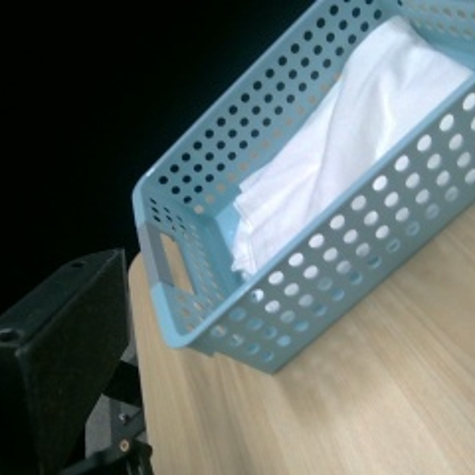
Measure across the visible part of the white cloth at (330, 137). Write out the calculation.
Physical span ≈ 21.2 cm
Opposite edges: (238, 224), (428, 46)
Apparent span = √((428 - 238)² + (224 - 46)²) = 260 px
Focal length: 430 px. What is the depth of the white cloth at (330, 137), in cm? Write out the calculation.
Distance from the camera = focal length × physical span / apparent span = 430 × 21.2 / 260 = 35.1 cm
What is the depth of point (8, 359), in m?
0.059
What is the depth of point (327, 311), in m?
0.274
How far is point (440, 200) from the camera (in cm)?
25.4
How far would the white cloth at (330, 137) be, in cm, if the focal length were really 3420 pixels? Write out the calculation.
Distance from the camera = focal length × physical span / apparent span = 3420 × 21.2 / 260 = 278.9 cm
